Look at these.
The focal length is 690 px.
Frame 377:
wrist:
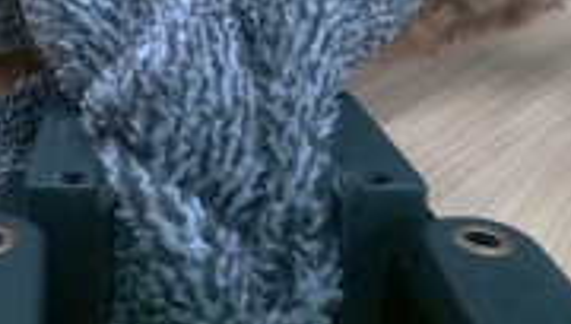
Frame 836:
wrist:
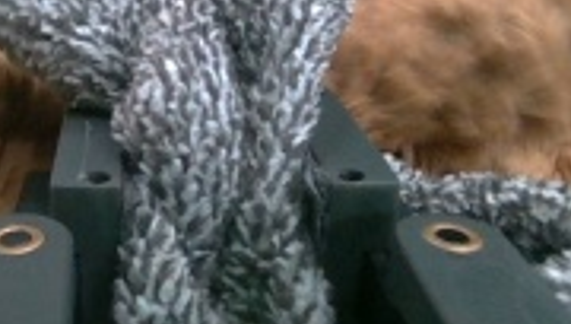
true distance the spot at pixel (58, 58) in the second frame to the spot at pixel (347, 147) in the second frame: 0.042 metres
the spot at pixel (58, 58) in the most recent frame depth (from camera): 0.094 metres
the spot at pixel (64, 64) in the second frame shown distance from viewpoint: 0.094 metres
